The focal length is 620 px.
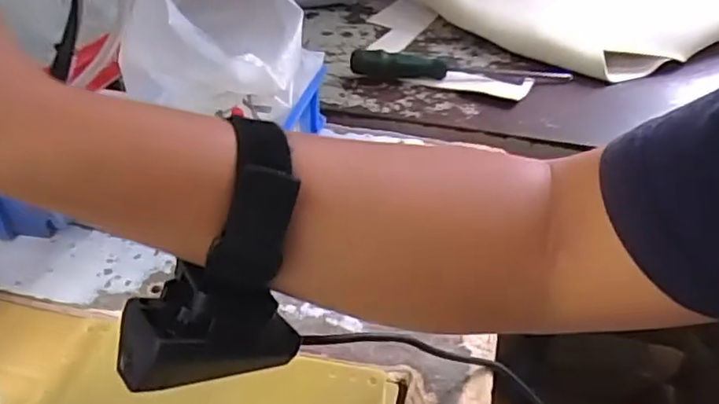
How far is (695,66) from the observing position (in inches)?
29.69

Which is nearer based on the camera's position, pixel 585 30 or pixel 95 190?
pixel 95 190

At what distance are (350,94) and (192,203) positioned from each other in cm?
49.0

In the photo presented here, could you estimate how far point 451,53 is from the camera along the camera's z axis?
0.784m

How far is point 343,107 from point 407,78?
9.5cm

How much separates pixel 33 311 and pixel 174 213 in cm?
28.2

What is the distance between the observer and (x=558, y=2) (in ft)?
2.922

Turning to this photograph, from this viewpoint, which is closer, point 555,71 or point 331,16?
point 555,71

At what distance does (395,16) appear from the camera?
2.807 ft

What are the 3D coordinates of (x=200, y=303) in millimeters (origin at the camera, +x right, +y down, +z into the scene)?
(-59, 38, 233)

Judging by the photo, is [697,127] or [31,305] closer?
[697,127]

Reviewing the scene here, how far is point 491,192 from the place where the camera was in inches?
10.87

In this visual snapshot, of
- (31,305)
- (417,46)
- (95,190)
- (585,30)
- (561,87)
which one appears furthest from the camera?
(585,30)

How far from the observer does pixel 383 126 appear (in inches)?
25.50

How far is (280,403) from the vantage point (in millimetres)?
354

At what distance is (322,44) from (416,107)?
181 mm

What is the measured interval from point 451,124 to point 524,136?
76mm

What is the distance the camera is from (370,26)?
2.717 ft

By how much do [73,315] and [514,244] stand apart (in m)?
0.326

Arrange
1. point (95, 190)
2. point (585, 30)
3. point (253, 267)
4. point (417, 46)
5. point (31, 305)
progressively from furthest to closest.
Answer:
point (585, 30) → point (417, 46) → point (31, 305) → point (253, 267) → point (95, 190)

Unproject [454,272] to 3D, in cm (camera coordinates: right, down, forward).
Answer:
(3.9, 2.9, 26.0)

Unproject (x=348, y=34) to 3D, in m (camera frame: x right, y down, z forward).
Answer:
(-0.015, -0.219, 0.813)

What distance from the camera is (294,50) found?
19.27 inches
